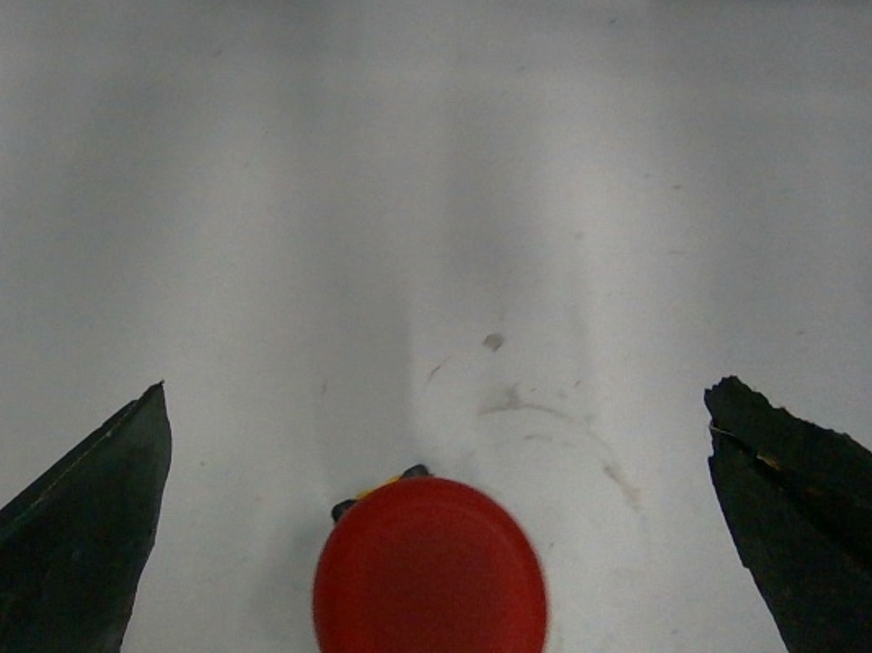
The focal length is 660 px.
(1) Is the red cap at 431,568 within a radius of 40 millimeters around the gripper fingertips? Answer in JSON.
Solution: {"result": true}
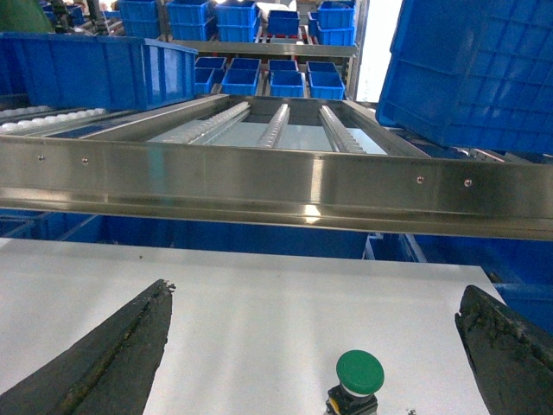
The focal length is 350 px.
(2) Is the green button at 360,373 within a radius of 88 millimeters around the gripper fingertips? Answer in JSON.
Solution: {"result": false}
